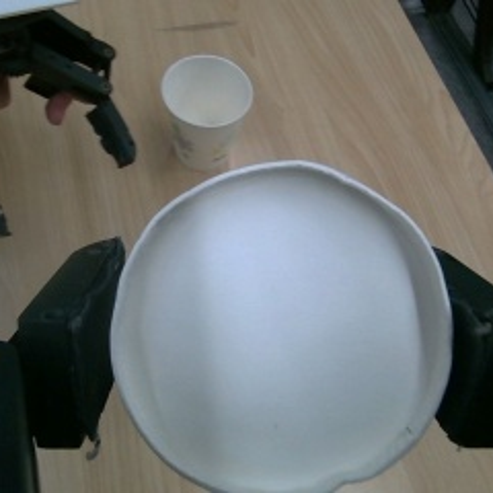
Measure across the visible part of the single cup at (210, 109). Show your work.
Real size: about 6.8 cm
Edge pixels: (171, 119), (253, 100)
Size in pixels = sqrt((253 - 171)^2 + (119 - 100)^2) = 84 px
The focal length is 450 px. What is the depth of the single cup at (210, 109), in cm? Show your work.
Distance from the camera = focal length * real size / size in pixels = 450 * 6.8 / 84 = 36.4 cm
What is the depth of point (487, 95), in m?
1.31
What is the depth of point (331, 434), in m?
0.07
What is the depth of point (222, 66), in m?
0.37
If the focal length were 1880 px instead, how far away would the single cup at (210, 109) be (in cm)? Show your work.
Distance from the camera = focal length * real size / size in pixels = 1880 * 6.8 / 84 = 152.2 cm
